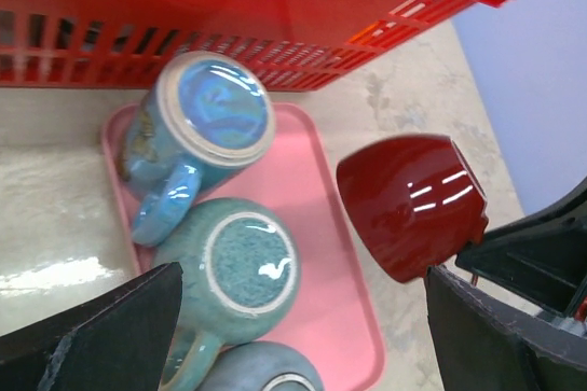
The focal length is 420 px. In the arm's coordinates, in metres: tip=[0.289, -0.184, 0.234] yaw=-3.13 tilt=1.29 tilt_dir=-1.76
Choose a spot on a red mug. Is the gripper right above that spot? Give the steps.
Red mug: pixel (412, 195)
Where the gripper would land: (141, 327)
Gap right in the picture: about 0.124 m
Gap up in the picture: about 0.080 m
Picture right, in the arm's axes = (cos(yaw), sin(yaw)) = (cos(-3.13), sin(-3.13)) = (-1.000, -0.012)
Picture up, in the arm's axes = (-sin(yaw), cos(yaw)) = (0.012, -1.000)
Move = gap right * picture right + gap up * picture up = 0.124 * (-1.000, -0.012) + 0.080 * (0.012, -1.000) = (-0.123, -0.081) m
New position = tip + move = (0.289, -0.184) + (-0.123, -0.081) = (0.166, -0.265) m
Distance to move = sqrt((-0.123)^2 + (-0.081)^2) = 0.147 m
Lined up (within 0.02 m)? 0.147 >= 0.02, so no
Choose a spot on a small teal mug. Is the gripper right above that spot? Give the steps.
Small teal mug: pixel (202, 127)
Where the gripper would land: (141, 327)
Gap right in the picture: about -0.010 m, after correcting for the viewing angle (in raw pixels, the point is right of the landing spot)
Gap up in the picture: about 0.108 m
Picture right, in the arm's axes = (cos(yaw), sin(yaw)) = (cos(-3.13), sin(-3.13)) = (-1.000, -0.012)
Picture up, in the arm's axes = (-sin(yaw), cos(yaw)) = (0.012, -1.000)
Move = gap right * picture right + gap up * picture up = -0.010 * (-1.000, -0.012) + 0.108 * (0.012, -1.000) = (0.011, -0.108) m
New position = tip + move = (0.289, -0.184) + (0.011, -0.108) = (0.300, -0.292) m
Distance to move = sqrt(0.011^2 + (-0.108)^2) = 0.109 m
Lined up (within 0.02 m)? 0.109 >= 0.02, so no
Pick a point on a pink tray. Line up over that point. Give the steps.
Pink tray: pixel (331, 324)
Where the gripper would land: (141, 327)
Gap right in the picture: about 0.180 m
Gap up in the picture: about 0.013 m
Picture right, in the arm's axes = (cos(yaw), sin(yaw)) = (cos(-3.13), sin(-3.13)) = (-1.000, -0.012)
Picture up, in the arm's axes = (-sin(yaw), cos(yaw)) = (0.012, -1.000)
Move = gap right * picture right + gap up * picture up = 0.180 * (-1.000, -0.012) + 0.013 * (0.012, -1.000) = (-0.180, -0.015) m
New position = tip + move = (0.289, -0.184) + (-0.180, -0.015) = (0.109, -0.199) m
Distance to move = sqrt((-0.180)^2 + (-0.015)^2) = 0.181 m
Lined up already (within 0.02 m)? 0.181 >= 0.02, so no
